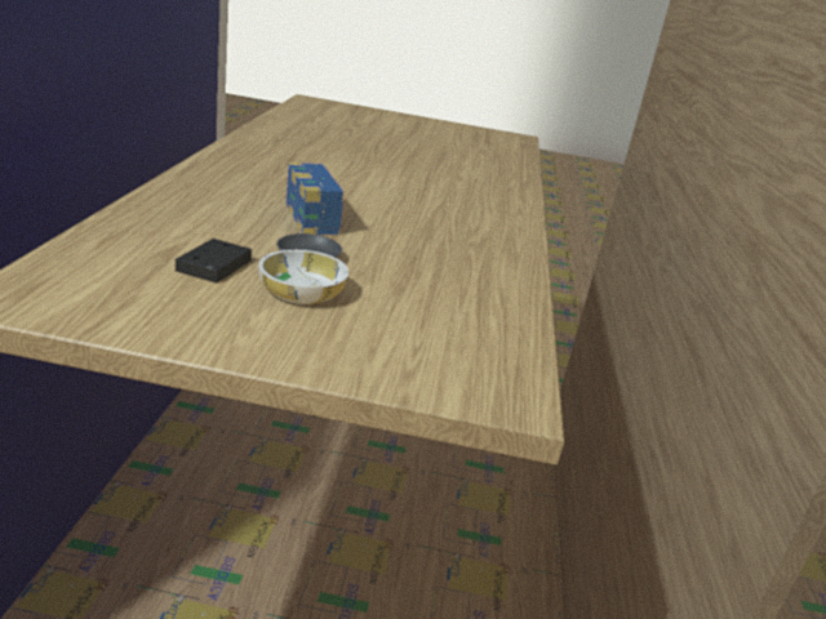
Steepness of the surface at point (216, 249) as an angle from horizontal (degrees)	0
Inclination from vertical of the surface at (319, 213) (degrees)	0
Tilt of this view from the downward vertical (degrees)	64
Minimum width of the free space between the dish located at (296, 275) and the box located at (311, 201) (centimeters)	12.3
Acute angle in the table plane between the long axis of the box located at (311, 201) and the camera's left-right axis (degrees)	70
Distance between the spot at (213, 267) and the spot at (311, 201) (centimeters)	20.0
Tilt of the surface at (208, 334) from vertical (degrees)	90
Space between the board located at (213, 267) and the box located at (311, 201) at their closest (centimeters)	11.7
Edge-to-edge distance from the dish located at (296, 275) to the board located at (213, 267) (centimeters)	3.8
